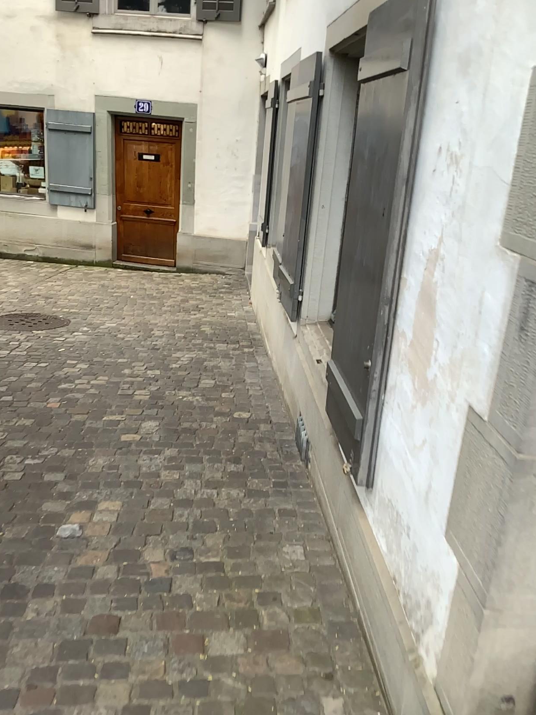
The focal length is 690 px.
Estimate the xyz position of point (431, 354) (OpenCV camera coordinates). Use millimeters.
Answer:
(403, -7, 1703)

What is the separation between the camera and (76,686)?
1.86m

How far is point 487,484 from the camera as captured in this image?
4.51 ft

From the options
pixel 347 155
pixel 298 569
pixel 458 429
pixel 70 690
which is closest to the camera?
pixel 458 429

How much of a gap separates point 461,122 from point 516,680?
1196 mm

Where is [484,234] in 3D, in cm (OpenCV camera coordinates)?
(44, -25, 141)

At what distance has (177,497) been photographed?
298cm

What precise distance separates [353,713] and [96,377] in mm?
3157

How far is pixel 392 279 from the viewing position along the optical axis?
2.02 metres

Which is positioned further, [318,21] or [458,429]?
[318,21]

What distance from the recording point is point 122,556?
2.51m

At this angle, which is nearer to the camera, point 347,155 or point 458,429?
point 458,429

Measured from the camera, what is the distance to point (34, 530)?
2.67 metres

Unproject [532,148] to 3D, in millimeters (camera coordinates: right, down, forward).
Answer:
(465, -366, 1217)

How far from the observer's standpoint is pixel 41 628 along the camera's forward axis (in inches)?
82.5

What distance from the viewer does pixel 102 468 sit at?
3.24 m

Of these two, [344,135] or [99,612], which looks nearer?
[99,612]

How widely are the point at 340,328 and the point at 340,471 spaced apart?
2.15 ft

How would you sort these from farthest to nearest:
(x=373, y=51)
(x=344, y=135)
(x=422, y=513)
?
(x=344, y=135), (x=373, y=51), (x=422, y=513)

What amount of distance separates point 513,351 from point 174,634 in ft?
4.51

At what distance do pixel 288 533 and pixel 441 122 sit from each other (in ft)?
5.37

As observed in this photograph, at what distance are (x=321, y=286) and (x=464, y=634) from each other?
245 cm

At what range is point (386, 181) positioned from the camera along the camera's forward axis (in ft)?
6.73
